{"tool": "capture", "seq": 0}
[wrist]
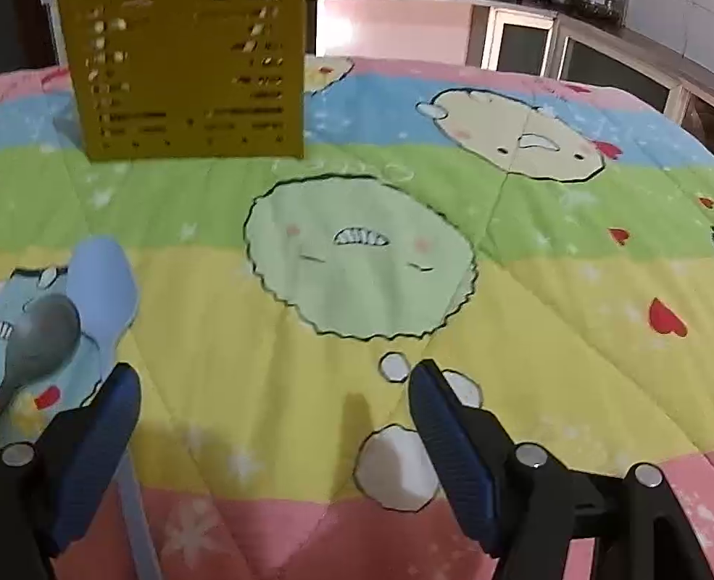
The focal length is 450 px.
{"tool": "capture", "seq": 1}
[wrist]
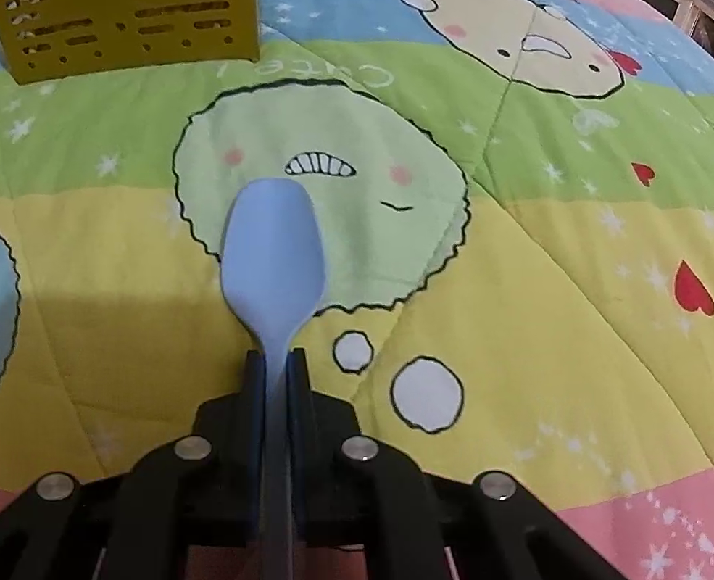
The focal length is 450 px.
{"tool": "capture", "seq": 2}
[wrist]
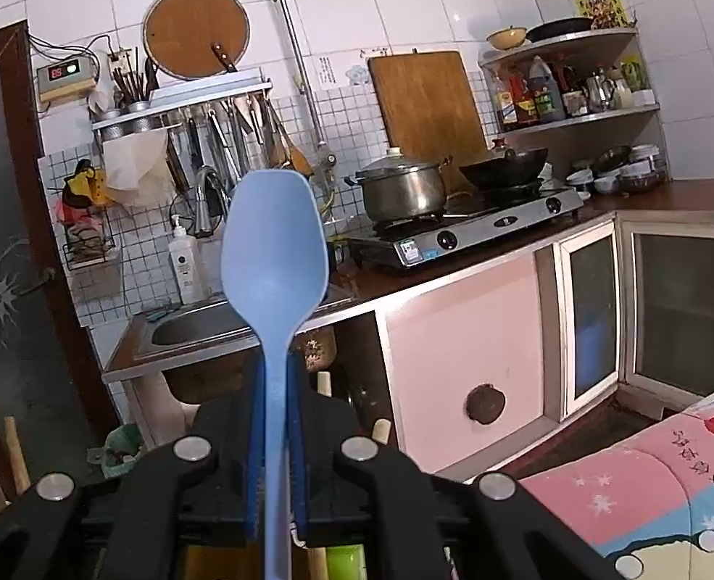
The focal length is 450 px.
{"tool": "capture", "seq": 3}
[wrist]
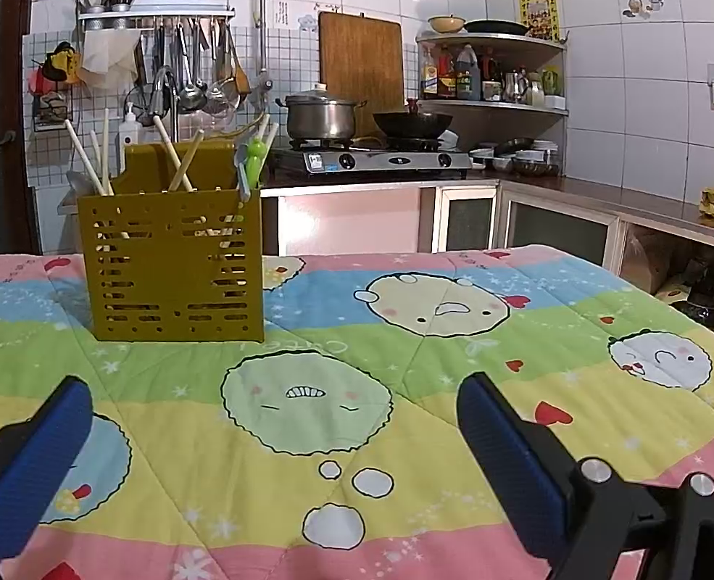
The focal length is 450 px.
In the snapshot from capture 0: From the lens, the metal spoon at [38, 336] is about one hundred forty-six millimetres away.
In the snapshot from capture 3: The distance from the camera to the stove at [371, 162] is one thousand four hundred twenty-nine millimetres.
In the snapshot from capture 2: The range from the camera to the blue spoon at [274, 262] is one hundred thirty-six millimetres.
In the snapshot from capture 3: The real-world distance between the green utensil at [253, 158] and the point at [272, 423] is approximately two hundred thirty-five millimetres.
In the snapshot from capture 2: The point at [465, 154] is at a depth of one thousand six hundred seventy-eight millimetres.
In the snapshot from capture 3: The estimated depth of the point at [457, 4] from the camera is two thousand eleven millimetres.
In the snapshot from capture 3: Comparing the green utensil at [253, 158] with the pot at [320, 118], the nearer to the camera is the green utensil.
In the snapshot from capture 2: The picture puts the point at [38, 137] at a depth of one thousand one hundred thirty-five millimetres.
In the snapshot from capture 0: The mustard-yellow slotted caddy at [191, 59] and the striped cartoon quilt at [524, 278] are two hundred twenty millimetres apart.
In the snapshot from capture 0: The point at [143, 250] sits one hundred ninety-eight millimetres from the camera.
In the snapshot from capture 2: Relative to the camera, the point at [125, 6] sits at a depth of one thousand one hundred sixty-two millimetres.
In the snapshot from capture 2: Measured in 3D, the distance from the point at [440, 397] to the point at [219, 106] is one thousand one hundred fourteen millimetres.
